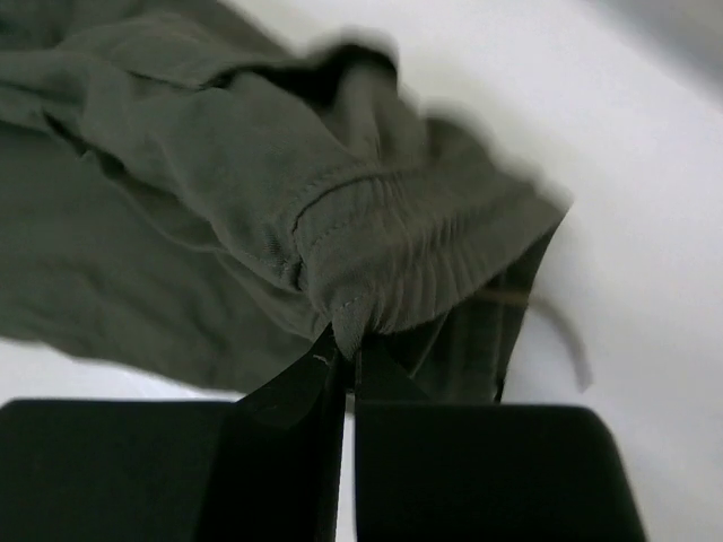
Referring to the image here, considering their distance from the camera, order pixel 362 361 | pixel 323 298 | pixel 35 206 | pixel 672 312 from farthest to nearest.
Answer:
pixel 35 206, pixel 672 312, pixel 323 298, pixel 362 361

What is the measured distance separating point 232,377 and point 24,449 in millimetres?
259

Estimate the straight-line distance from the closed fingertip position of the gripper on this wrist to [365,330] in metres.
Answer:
0.02

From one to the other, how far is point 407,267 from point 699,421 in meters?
0.23

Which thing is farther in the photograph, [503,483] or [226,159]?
[226,159]

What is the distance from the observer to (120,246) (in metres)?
0.29

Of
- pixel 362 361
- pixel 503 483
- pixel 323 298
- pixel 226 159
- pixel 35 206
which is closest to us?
pixel 503 483

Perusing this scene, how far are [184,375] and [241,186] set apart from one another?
0.499ft

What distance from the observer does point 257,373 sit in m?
0.27

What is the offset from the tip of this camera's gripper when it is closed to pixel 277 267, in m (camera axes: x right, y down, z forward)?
(-0.029, -0.019, 0.017)

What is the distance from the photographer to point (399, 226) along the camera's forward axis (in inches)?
6.20

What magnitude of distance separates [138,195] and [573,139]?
27.3cm

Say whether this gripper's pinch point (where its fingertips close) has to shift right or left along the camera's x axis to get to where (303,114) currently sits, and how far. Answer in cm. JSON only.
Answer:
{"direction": "left", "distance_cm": 2.6}

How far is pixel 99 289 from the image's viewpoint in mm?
289

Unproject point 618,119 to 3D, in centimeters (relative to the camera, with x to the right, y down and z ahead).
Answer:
(15.3, -9.2, 27.2)

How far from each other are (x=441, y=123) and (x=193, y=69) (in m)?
0.13

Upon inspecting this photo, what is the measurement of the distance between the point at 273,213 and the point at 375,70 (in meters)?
0.11

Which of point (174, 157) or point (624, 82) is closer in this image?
point (174, 157)

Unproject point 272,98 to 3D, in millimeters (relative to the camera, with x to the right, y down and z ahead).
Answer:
(-47, -80, 208)

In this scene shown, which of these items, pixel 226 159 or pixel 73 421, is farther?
pixel 226 159

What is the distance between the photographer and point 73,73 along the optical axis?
0.26 m

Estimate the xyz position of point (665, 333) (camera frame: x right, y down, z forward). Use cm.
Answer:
(17.6, 3.9, 26.2)

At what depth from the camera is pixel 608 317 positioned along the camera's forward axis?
0.27 m

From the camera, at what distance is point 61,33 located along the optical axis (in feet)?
0.93

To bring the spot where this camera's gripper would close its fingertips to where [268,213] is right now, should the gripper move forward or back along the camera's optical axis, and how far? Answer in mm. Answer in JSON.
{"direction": "forward", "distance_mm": 27}

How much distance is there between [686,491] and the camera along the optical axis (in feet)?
0.84

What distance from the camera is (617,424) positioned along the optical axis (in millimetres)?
262
